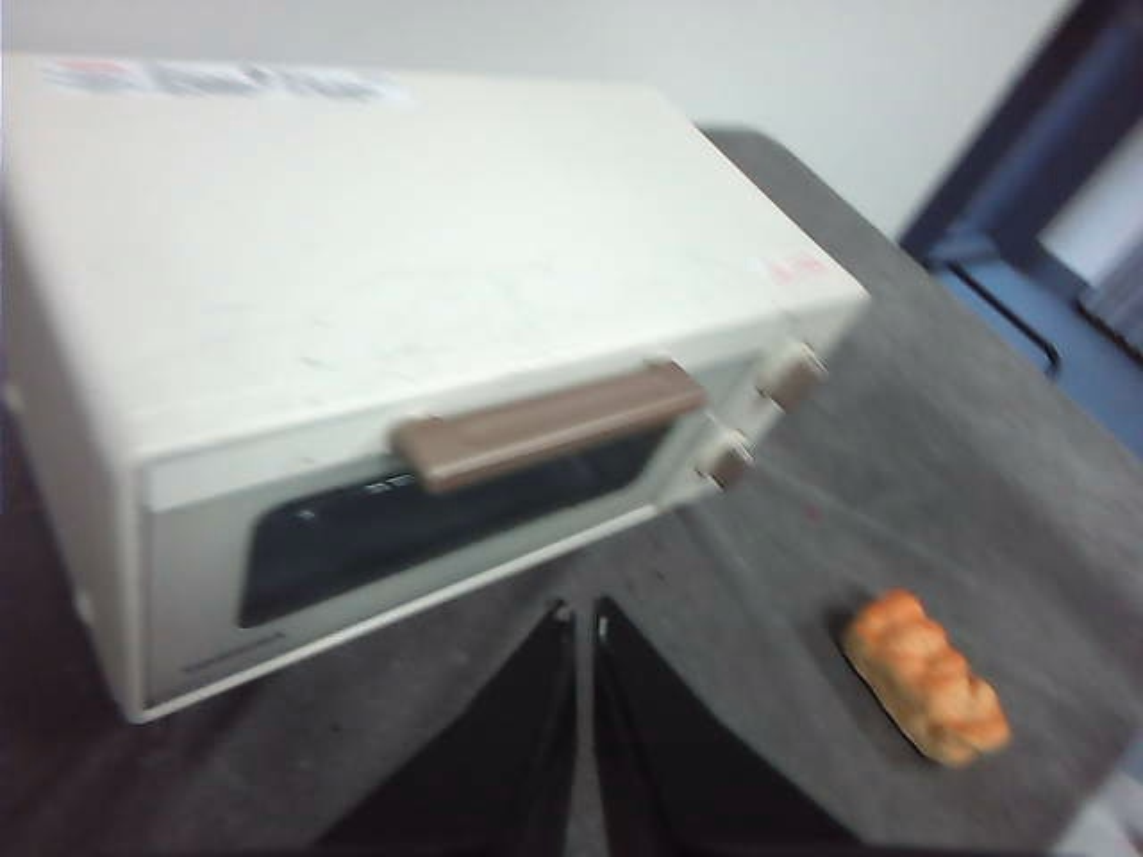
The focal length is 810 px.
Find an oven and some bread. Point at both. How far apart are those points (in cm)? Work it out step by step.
Oven: at (413, 341), depth ≈ 28.4 cm
Bread: at (927, 679), depth ≈ 48.4 cm
Gap across the image ≈ 31.9 cm
Depth gap = 48.4 - 28.4 = 20.0 cm
Distance = sqrt(gap across the image^2 + depth gap^2) = sqrt(31.9^2 + 20.0^2) = 37.7 cm
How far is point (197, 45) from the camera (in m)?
0.628
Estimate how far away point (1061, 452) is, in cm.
81.5
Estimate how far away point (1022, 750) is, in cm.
53.3
